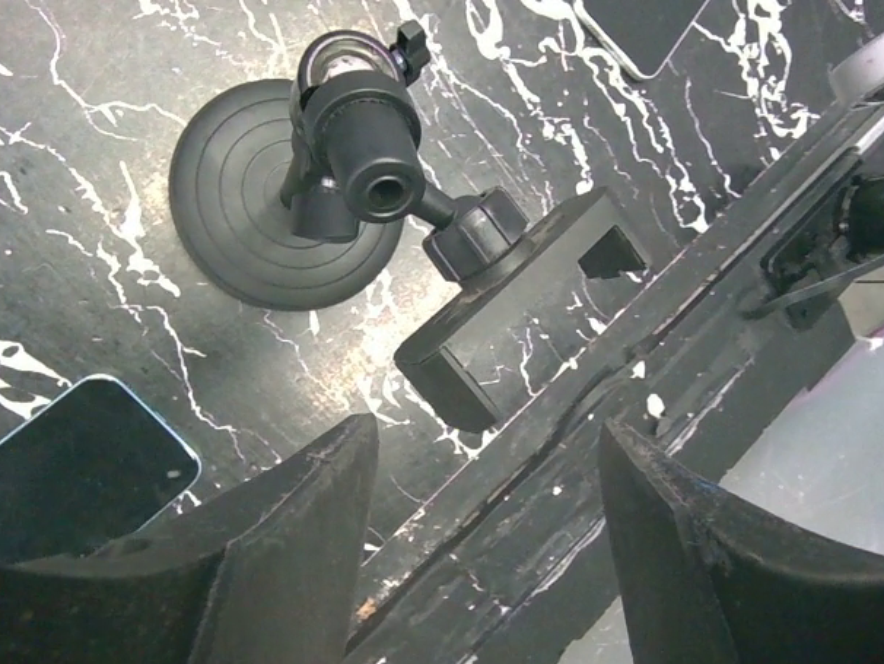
(1) In this wrist-cam shot, is the phone @ x=66, y=488 on the left or the right side of the fingers?
Solution: Left.
